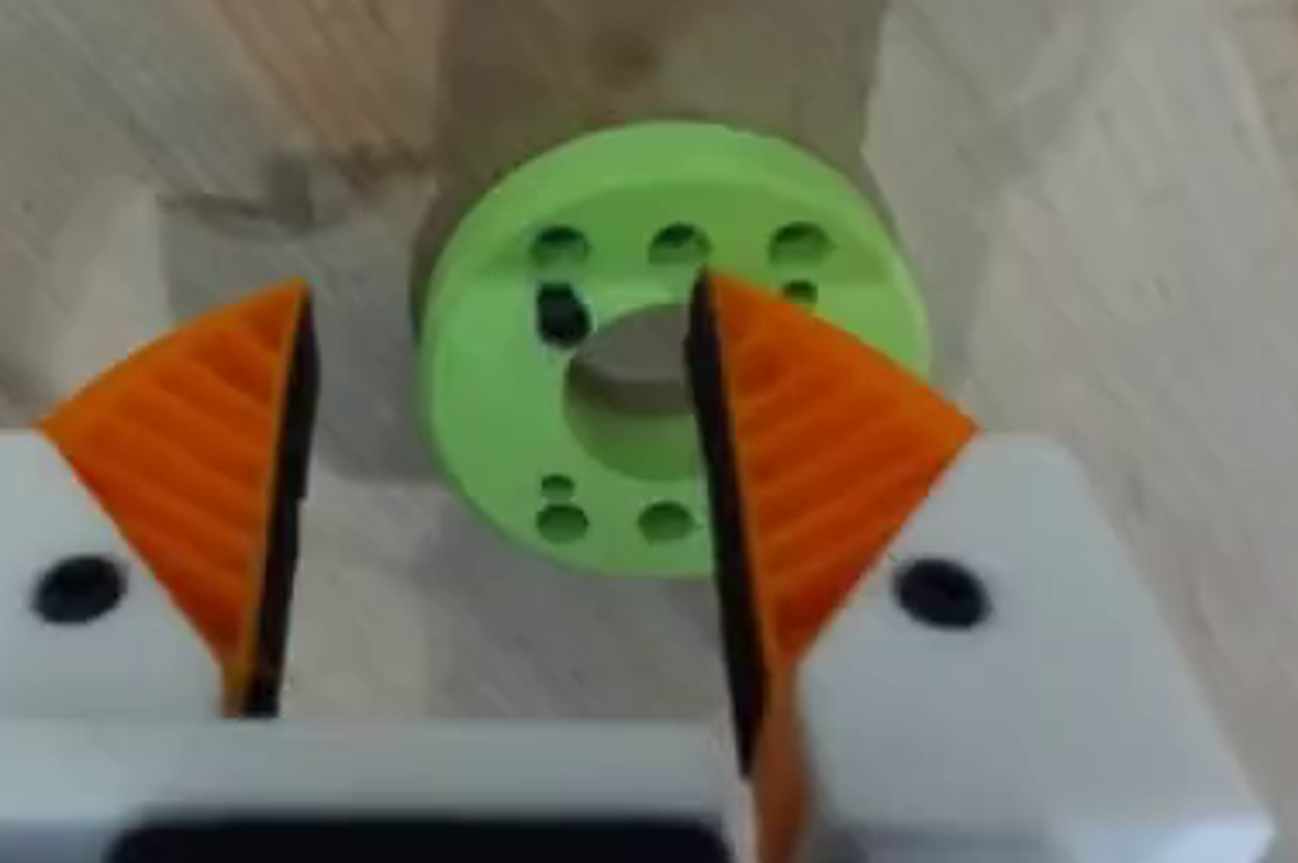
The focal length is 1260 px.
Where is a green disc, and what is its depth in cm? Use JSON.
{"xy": [654, 201], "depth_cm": 19.9}
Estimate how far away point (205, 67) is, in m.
0.211
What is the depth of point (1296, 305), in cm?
22.9
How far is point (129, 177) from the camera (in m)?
0.221
